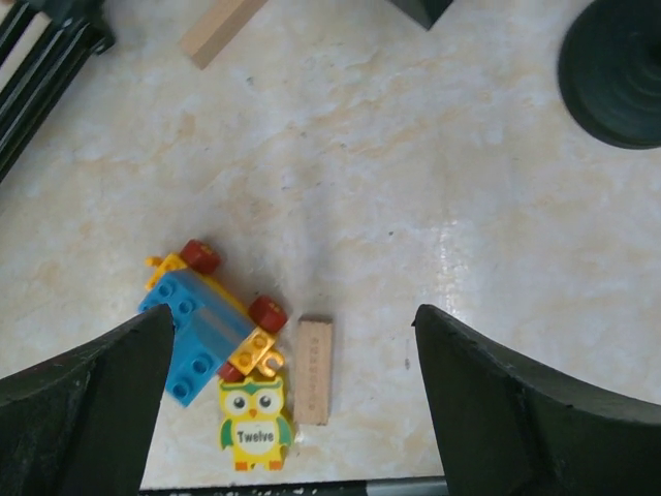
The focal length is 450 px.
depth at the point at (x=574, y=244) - 31.9 cm
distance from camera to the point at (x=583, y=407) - 7.1 cm
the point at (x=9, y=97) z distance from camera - 28.4 cm
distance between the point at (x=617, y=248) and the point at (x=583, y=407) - 29.4 cm
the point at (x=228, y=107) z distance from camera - 32.5 cm
